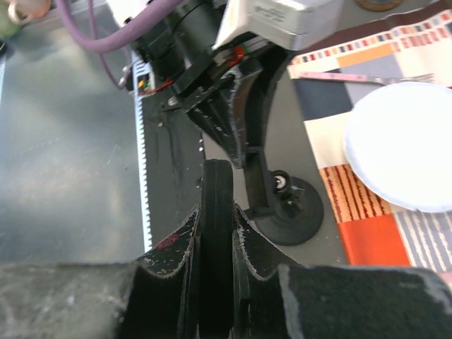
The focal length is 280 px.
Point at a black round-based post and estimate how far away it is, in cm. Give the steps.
Location: (295, 222)
Opposite edges: (282, 244), (302, 180)
Size in pixels = sqrt((302 - 282)^2 + (244 - 180)^2) = 67 px
Physical size ≈ 10.9 cm
Distance from the camera = focal length * physical size / size in pixels = 280 * 10.9 / 67 = 45.6 cm
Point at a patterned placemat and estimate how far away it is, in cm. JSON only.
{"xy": [408, 44], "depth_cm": 49.6}
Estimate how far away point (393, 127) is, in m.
0.441
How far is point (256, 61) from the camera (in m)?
0.191
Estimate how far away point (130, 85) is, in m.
0.590
